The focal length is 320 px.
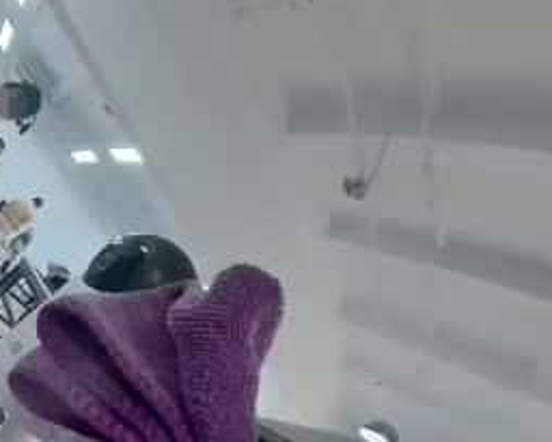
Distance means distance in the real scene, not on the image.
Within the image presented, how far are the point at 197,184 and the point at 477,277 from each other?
3.063 m

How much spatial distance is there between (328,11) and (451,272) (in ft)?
9.568

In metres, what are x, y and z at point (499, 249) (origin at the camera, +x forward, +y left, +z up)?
(3.125, -2.286, -0.230)

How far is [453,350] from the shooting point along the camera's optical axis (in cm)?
425.0

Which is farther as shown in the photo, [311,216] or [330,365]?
[330,365]

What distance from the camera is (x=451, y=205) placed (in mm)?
3207

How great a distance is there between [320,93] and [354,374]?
204.07 inches

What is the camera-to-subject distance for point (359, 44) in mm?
2525

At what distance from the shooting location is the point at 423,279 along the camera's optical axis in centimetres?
399.7

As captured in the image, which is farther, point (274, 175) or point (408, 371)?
point (408, 371)

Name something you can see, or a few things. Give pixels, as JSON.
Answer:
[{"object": "dome", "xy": [134, 264]}]

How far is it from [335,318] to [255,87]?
13.059 ft

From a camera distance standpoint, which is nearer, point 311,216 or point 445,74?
point 445,74

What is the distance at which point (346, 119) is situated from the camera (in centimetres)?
312.0

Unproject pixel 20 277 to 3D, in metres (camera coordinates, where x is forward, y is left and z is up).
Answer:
(1.693, 1.657, -0.335)

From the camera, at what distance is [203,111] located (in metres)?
2.936

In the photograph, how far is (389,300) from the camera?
4.613 metres

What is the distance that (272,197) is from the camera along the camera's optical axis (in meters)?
3.866
